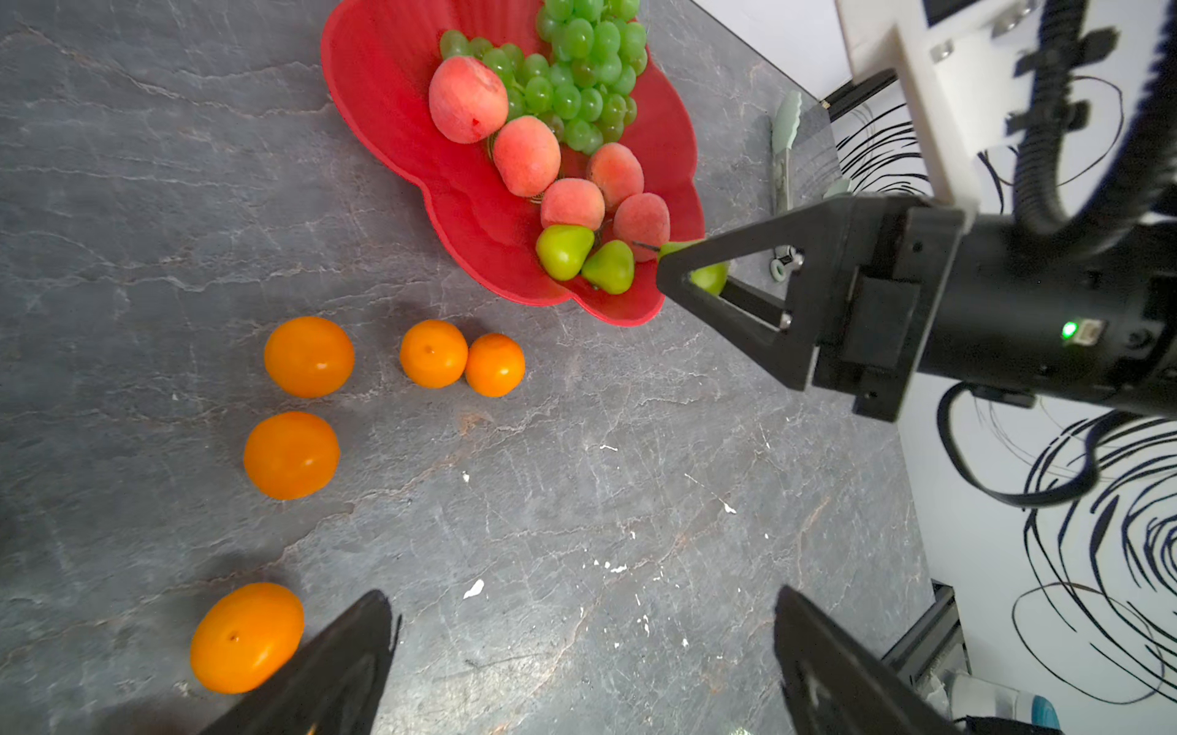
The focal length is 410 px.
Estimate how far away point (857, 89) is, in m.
0.660
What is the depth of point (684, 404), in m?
0.338
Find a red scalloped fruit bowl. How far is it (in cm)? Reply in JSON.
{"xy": [382, 57], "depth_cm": 21.4}
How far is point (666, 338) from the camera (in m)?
0.340
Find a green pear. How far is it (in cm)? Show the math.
Pixel: (607, 271)
Edges: (596, 251), (631, 286)
Apparent size = √((631 - 596)² + (286 - 251)²) = 49 px
True size ≈ 3.0 cm
Distance from the camera = focal length × true size / apparent size = 410 × 3.0 / 49 = 25.1 cm
